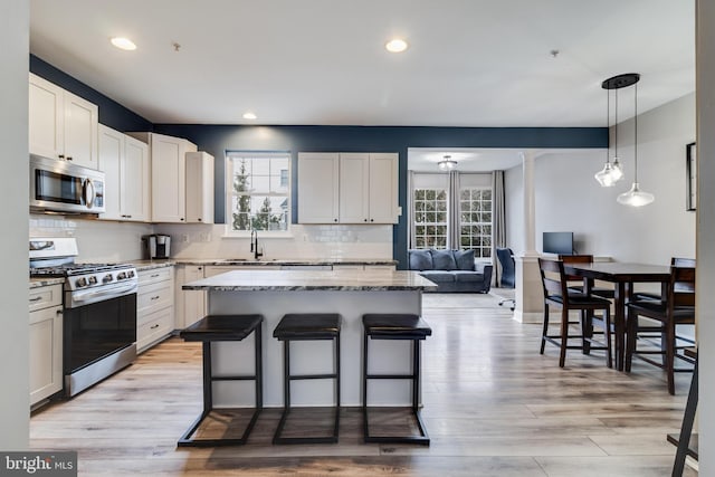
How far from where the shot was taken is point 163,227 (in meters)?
4.75

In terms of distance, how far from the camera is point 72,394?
261 cm

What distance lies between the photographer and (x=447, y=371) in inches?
125

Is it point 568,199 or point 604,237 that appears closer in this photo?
point 604,237

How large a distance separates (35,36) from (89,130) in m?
0.78

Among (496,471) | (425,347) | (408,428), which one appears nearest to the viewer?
(496,471)

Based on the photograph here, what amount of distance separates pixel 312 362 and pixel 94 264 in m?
2.39

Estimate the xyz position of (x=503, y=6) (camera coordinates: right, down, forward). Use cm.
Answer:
(93, -148, 230)

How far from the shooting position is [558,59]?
9.89ft

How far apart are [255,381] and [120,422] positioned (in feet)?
2.82

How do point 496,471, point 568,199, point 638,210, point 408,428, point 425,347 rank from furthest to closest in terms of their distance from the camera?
1. point 568,199
2. point 638,210
3. point 425,347
4. point 408,428
5. point 496,471

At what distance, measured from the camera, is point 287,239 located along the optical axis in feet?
15.9

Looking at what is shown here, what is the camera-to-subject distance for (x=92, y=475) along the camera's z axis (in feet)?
5.88

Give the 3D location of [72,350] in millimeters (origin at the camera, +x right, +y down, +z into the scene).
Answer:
(-2067, 809, 2617)

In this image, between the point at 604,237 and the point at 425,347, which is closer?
the point at 425,347

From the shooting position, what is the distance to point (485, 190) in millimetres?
8781

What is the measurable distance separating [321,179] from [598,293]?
3373 millimetres

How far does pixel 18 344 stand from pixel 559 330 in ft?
16.7

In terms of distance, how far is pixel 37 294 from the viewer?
2379 mm

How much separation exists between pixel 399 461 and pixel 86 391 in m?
2.44

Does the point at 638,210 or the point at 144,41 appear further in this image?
the point at 638,210

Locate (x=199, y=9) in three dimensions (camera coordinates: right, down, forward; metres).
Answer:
(-1.03, -1.49, 2.34)

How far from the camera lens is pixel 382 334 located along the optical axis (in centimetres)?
211
